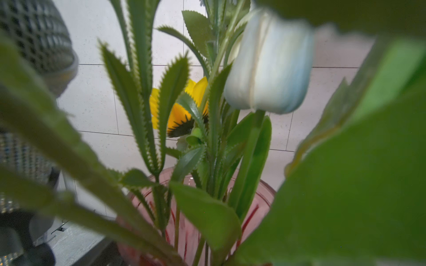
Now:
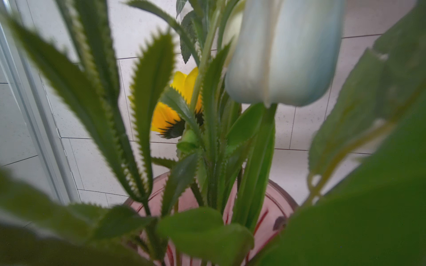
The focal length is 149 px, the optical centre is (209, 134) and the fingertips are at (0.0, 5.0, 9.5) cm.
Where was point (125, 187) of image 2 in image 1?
[144, 159]
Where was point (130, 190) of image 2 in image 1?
[147, 162]
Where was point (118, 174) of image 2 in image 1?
[141, 149]
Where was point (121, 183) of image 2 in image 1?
[142, 156]
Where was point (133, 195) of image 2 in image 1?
[149, 167]
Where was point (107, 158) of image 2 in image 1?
[136, 136]
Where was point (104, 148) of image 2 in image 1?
[135, 129]
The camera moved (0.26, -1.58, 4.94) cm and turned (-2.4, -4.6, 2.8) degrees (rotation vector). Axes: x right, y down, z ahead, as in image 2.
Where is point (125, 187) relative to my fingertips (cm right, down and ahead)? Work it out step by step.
Match in image 1: (144, 159)
Lens distortion: small
Without the rotation = (144, 159) rotated by (2.4, 4.6, -2.8) degrees = (159, 155)
Disparity in x = 159 - 125 = 34 px
Pixels from centre = 159 - 209 = -50 px
Depth = (focal length * move right - pixels from centre * move ahead) / disparity = (149 * 0.26 - (-50) * 4.94) / 34 = (38.74 - (-247)) / 34 = 285.74 / 34 = 8.4 cm
Right of the camera ~ -4.8 cm
Down from the camera ~ 2.8 cm
From the fingertips = (right, down, depth) - fingertips = (-4.8, 2.8, 8.4) - (0.0, 5.0, 9.5) = (-4.8, -2.2, -1.1) cm
Between the fingers? no
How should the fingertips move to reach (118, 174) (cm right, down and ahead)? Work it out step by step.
Match in image 1: (141, 149)
Lens distortion: small
Without the rotation = (141, 149) rotated by (2.4, 4.6, -2.8) degrees = (156, 145)
Disparity in x = 156 - 118 = 38 px
Pixels from centre = 156 - 209 = -53 px
Depth = (focal length * move right - pixels from centre * move ahead) / disparity = (149 * 0.26 - (-53) * 4.94) / 38 = (38.74 - (-261.82)) / 38 = 300.56 / 38 = 7.9 cm
Right of the camera = (x - centre x) * depth / focal length = (118 - 209) * 7.9 / 149 = -4.8 cm
Down from the camera = (y - centre y) * depth / focal length = (174 - 134) * 7.9 / 149 = 2.1 cm
From the fingertips = (right, down, depth) - fingertips = (-4.8, 2.1, 7.9) - (0.0, 5.0, 9.5) = (-4.8, -2.9, -1.6) cm
Between the fingers? no
